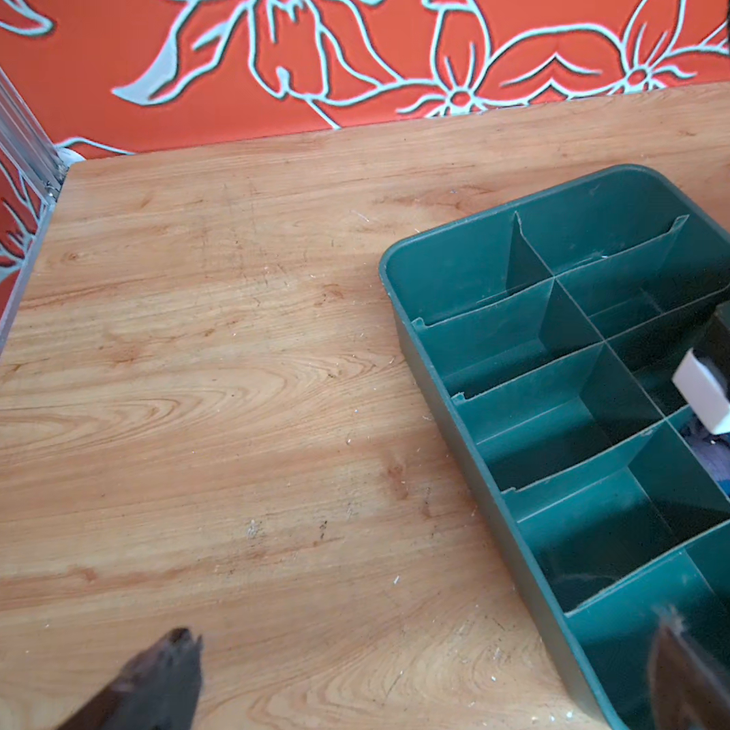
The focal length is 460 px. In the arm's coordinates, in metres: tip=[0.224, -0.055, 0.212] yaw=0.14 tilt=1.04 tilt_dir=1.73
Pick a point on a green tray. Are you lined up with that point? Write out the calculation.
Green tray: at (570, 433)
Going straight down, the gripper lands at: (427, 688)
Gap right in the picture ≈ 0.109 m
Gap up in the picture ≈ 0.149 m
Picture right, in the arm's axes = (cos(yaw), sin(yaw)) = (cos(0.14), sin(0.14)) = (0.990, 0.140)
Picture up, in the arm's axes = (-sin(yaw), cos(yaw)) = (-0.140, 0.990)
Move = gap right * picture right + gap up * picture up = 0.109 * (0.990, 0.140) + 0.149 * (-0.140, 0.990) = (0.087, 0.163) m
Goal = tip + move = (0.224, -0.055) + (0.087, 0.163) = (0.311, 0.108) m
Distance to move = sqrt(0.087^2 + 0.163^2) = 0.185 m
Lined up (within 0.02 m)? 0.185 >= 0.02, so no
